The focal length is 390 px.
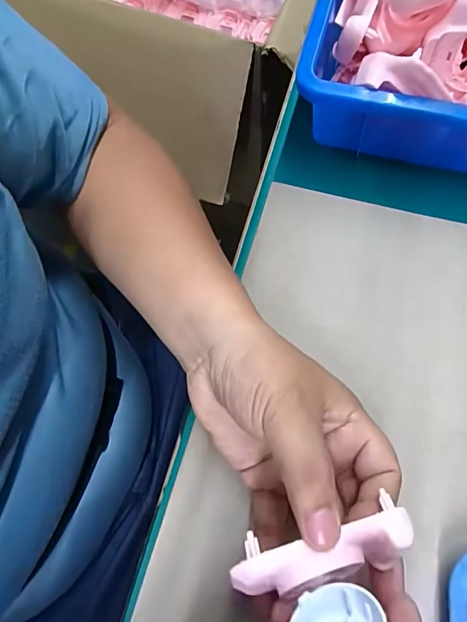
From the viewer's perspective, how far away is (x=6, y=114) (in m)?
0.21

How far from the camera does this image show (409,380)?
26.8 centimetres

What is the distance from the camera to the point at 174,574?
271mm

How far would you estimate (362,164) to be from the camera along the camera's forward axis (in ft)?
1.05

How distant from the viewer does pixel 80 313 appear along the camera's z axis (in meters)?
0.33

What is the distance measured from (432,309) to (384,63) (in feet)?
0.59

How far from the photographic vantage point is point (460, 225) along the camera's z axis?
28.4 centimetres

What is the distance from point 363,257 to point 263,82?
0.31m

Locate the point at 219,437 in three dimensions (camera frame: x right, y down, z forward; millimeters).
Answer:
(-2, 68, 230)

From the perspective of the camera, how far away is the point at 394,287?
0.29 m

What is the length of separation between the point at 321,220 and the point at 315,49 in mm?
126

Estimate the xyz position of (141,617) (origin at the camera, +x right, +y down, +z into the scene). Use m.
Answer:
(-0.048, 0.184, 0.271)

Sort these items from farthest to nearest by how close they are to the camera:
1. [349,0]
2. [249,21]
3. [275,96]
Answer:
[249,21], [275,96], [349,0]

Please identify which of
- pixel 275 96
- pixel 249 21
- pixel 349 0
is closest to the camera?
pixel 349 0

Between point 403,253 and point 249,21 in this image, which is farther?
point 249,21

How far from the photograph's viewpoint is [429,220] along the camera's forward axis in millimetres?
288

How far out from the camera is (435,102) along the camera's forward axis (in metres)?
0.24

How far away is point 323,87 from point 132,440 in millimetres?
337

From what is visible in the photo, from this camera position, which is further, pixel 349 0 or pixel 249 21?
pixel 249 21

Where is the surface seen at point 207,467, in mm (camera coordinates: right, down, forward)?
(-10, 101, 278)

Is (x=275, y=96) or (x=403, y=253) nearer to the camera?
(x=403, y=253)

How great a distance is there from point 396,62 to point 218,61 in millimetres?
246
